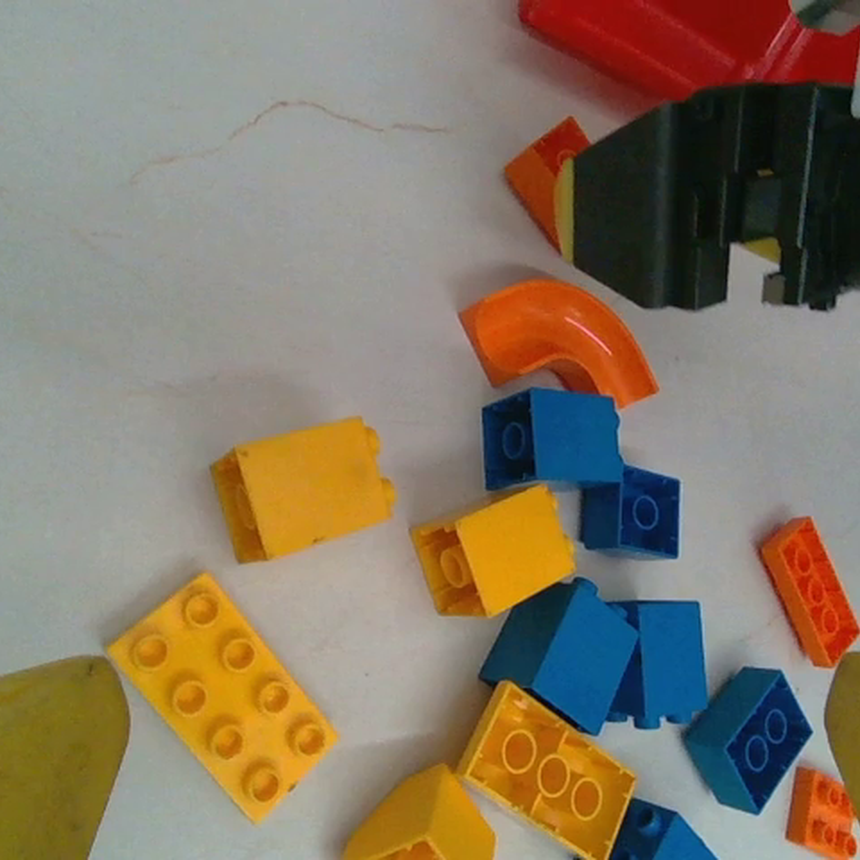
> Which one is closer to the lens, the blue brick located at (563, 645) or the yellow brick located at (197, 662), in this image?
The yellow brick.
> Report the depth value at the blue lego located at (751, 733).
Around 28.0cm.
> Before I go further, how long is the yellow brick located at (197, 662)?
Around 6.2cm.
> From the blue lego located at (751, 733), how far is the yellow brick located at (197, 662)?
Around 21.7cm.
